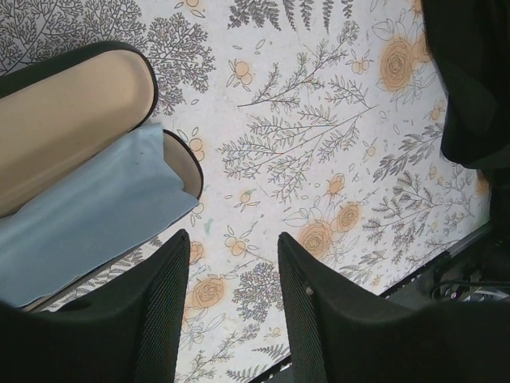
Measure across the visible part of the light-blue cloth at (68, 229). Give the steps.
Physical size ≈ 5.1 cm
Opposite edges: (45, 191), (92, 269)
Apparent size = √((92 − 45)² + (269 − 191)²) = 91 px
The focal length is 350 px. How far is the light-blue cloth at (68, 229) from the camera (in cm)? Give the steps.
Distance from the camera = focal length × physical size ÷ apparent size = 350 × 5.1 ÷ 91 = 19.6 cm
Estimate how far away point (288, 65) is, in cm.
25.5
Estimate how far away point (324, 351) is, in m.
0.068
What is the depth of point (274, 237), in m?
0.293
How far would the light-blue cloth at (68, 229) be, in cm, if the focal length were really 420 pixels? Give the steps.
Distance from the camera = focal length × physical size ÷ apparent size = 420 × 5.1 ÷ 91 = 23.5 cm
